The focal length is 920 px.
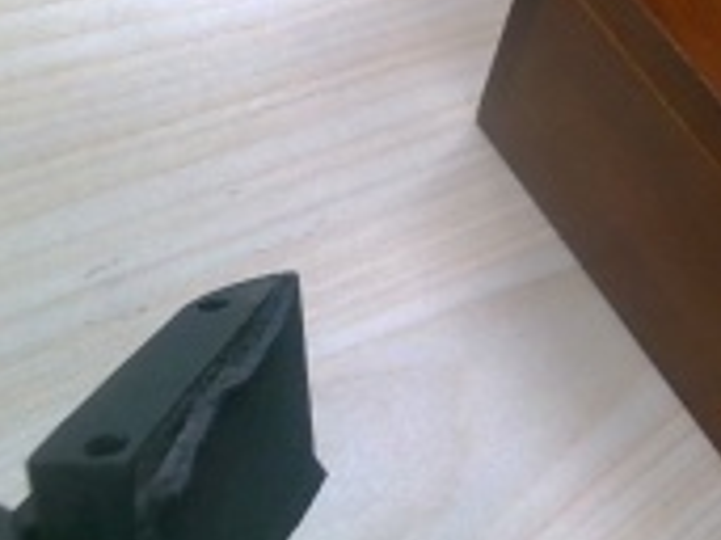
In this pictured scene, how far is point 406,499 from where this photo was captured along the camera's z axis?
0.16 metres

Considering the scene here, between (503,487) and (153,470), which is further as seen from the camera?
(503,487)

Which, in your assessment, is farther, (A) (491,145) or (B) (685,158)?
(A) (491,145)

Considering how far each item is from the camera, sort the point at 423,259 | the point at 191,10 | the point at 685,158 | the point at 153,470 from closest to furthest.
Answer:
the point at 153,470 < the point at 685,158 < the point at 423,259 < the point at 191,10

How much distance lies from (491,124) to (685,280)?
0.196 ft

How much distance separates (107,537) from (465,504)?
0.358 feet

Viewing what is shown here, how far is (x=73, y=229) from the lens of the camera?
0.18m

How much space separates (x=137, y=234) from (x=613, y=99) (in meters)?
0.09

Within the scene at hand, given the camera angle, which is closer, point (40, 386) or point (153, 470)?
point (153, 470)

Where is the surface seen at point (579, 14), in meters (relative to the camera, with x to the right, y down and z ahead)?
(0.040, -0.046, 0.162)

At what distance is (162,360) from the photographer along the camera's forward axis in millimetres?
76

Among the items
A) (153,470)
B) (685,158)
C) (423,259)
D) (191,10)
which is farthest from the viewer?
(191,10)

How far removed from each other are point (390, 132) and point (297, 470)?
0.417 feet

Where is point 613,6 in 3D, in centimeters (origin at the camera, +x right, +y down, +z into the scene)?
(4.4, -4.6, 15.5)

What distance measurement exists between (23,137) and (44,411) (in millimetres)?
57

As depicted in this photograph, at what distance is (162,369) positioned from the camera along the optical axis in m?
0.07

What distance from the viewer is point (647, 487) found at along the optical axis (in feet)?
0.55

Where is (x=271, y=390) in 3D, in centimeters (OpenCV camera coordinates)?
(-0.7, 1.0, 8.0)

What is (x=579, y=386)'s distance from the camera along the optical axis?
177 mm

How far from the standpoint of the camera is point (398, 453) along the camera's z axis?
16.7 cm

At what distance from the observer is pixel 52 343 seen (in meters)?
0.17

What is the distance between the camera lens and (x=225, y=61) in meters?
0.21

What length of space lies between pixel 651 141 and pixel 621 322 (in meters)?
0.04
